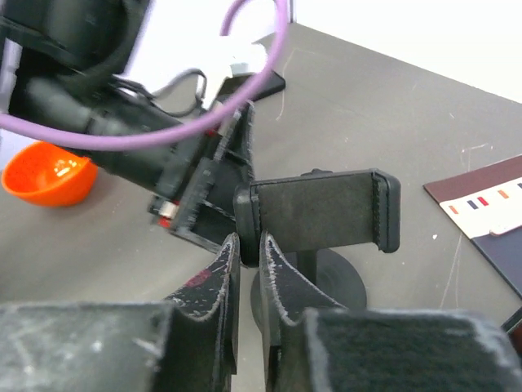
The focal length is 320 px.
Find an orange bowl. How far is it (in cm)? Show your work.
Location: (45, 171)
Opposite edges: (10, 161), (88, 192)
Apparent size = √((88 - 10)² + (192 - 161)²) = 84 px
Actual size ≈ 10.5 cm
Distance from the camera = focal length · actual size / apparent size = 320 · 10.5 / 84 = 40.0 cm
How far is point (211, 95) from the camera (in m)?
0.234
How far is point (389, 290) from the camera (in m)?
0.316
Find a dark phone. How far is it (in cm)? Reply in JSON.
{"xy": [272, 84], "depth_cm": 55.4}
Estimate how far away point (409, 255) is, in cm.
33.7
